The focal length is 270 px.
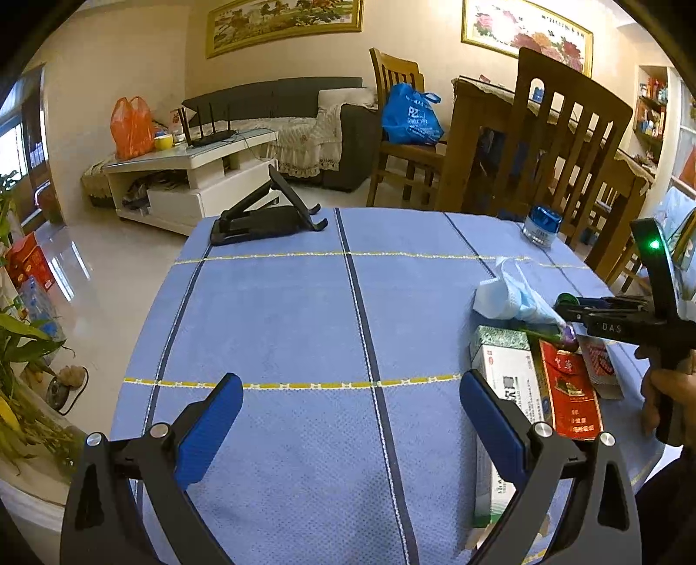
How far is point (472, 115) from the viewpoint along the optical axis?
0.62 metres

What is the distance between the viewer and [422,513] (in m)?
0.11

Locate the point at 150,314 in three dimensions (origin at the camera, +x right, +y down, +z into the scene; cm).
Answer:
(-19.4, 1.5, 20.6)

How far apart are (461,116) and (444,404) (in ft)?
2.80

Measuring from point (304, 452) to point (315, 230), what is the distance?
0.26 m

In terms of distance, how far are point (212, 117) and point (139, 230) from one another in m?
1.71

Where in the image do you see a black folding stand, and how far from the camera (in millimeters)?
(265, 217), 334 millimeters

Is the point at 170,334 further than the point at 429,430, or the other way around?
the point at 170,334

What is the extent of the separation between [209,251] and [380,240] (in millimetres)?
209

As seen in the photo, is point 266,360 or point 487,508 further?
point 266,360

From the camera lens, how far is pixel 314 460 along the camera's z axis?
0.446 ft

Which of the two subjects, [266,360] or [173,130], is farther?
[173,130]

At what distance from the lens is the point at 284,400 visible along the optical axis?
0.536 ft

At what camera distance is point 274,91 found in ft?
5.96

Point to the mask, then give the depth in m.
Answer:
[508, 295], 0.179 m

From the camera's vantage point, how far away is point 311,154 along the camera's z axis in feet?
4.83

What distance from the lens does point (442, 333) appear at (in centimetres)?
21.5

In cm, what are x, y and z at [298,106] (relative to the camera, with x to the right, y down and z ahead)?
(-43.9, -167.1, 183.0)

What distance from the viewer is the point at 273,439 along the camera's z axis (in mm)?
143
